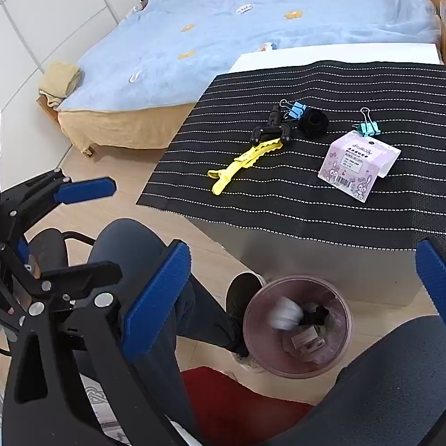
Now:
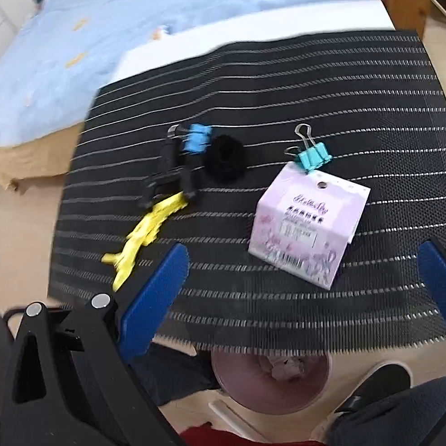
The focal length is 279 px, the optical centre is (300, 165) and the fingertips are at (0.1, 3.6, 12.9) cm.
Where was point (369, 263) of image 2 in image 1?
[392, 192]
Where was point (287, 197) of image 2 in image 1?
[348, 144]
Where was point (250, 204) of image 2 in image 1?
[324, 151]
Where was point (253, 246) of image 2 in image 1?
[321, 173]
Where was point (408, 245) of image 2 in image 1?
[420, 186]
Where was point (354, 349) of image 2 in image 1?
[372, 246]
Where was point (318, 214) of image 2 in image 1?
[365, 154]
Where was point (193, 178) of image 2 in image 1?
[290, 131]
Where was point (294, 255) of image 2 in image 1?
[346, 178]
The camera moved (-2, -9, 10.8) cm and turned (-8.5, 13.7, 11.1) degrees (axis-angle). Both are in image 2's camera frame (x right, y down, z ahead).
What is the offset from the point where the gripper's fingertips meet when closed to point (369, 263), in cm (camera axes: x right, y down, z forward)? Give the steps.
Same point in image 1: (392, 192)
Lens distortion: small
Corrected for the turn = (392, 192) rotated by (8.5, -13.7, -11.1) degrees = (322, 139)
Parallax in y = 139 - 263 = -124 px
Pixels from centre = 139 - 165 = -26 px
Depth = (focal length * move down - pixels from centre * move ahead) / parallax = (279 * (-9) - (-26) * 10.8) / (-124) = (-2511 - (-280.8)) / (-124) = -2230.2 / (-124) = 18.0 cm
Right of the camera ≈ 4.7 cm
Down from the camera ≈ 6.8 cm
Offset = (right, down, depth) - fingertips = (4.7, 6.8, 18.0) - (0.1, 3.6, 12.9) = (4.6, 3.2, 5.1) cm
Would the fingertips close on that exact spot? no
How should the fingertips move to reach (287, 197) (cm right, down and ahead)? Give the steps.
Same point in image 1: (348, 144)
Lens distortion: small
Corrected for the turn = (348, 144) rotated by (8.5, -13.7, -11.1) degrees = (272, 100)
Parallax in y = 100 - 197 = -97 px
Pixels from centre = 100 - 165 = -65 px
Depth = (focal length * move down - pixels from centre * move ahead) / parallax = (279 * (-9) - (-65) * 10.8) / (-97) = (-2511 - (-702)) / (-97) = -1809 / (-97) = 18.6 cm
Right of the camera = (x - centre x) * depth / focal length = (287 - 300) * 18.6 / 279 = -0.9 cm
Down from the camera = (y - centre y) * depth / focal length = (197 - 165) * 18.6 / 279 = 2.1 cm
Offset = (right, down, depth) - fingertips = (-0.9, 2.1, 18.6) - (0.1, 3.6, 12.9) = (-1.0, -1.5, 5.7) cm
Would the fingertips close on that exact spot? no
